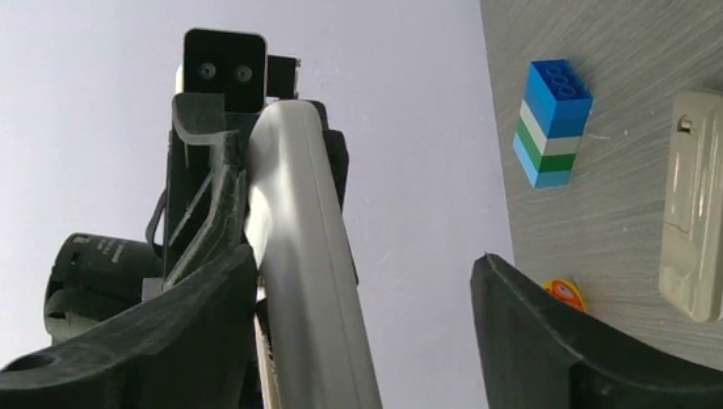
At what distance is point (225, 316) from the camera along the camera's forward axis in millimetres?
120

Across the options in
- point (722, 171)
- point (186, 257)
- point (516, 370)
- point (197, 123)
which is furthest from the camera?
point (722, 171)

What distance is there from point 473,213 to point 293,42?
0.341 m

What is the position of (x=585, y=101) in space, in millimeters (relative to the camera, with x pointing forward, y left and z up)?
(456, -183, 84)

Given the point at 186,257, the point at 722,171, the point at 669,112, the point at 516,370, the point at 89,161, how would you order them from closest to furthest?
the point at 516,370, the point at 186,257, the point at 722,171, the point at 669,112, the point at 89,161

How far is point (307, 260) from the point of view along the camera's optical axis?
0.134 meters

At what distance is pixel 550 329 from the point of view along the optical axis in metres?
0.092

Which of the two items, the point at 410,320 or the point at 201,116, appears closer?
the point at 201,116

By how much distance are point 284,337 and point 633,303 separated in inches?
14.52

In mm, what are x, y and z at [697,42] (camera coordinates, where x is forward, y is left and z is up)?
(324, -197, 95)

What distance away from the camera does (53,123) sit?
29.62 inches

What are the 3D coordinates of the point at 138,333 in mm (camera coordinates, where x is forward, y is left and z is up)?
(91, 35, -20)

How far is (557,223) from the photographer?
552 mm

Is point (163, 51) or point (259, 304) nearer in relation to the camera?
point (259, 304)

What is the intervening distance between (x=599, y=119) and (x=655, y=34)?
94 millimetres

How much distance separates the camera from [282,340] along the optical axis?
0.131 meters

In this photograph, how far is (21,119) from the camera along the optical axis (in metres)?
0.750

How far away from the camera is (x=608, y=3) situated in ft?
1.373

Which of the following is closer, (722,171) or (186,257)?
(186,257)

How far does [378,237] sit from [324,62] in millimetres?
253

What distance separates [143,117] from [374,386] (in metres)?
0.721

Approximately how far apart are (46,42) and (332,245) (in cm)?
78.5

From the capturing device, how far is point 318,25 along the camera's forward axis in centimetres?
79.1
